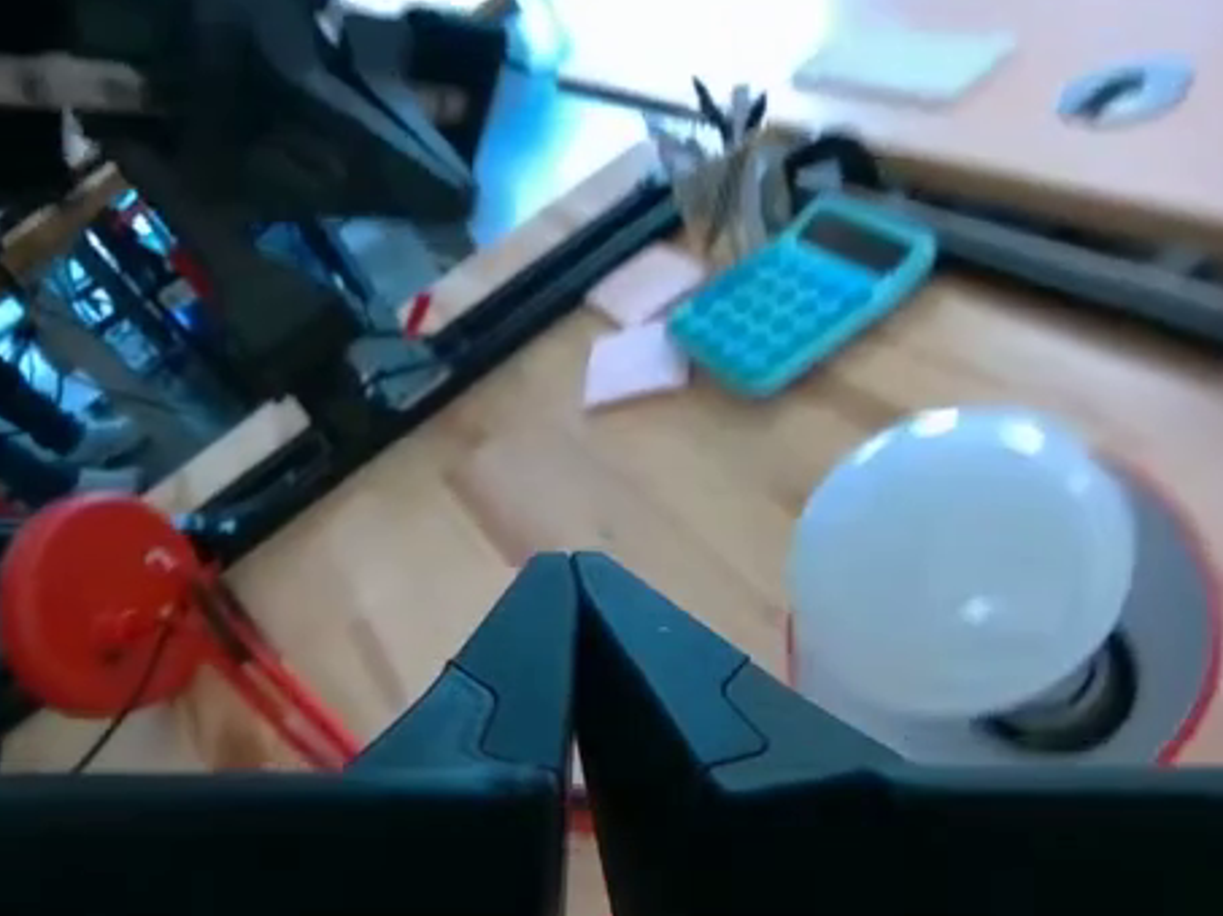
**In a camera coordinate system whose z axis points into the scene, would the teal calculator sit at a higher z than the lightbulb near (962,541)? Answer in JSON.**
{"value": "yes"}

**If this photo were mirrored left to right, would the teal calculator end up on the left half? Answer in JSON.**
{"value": "yes"}

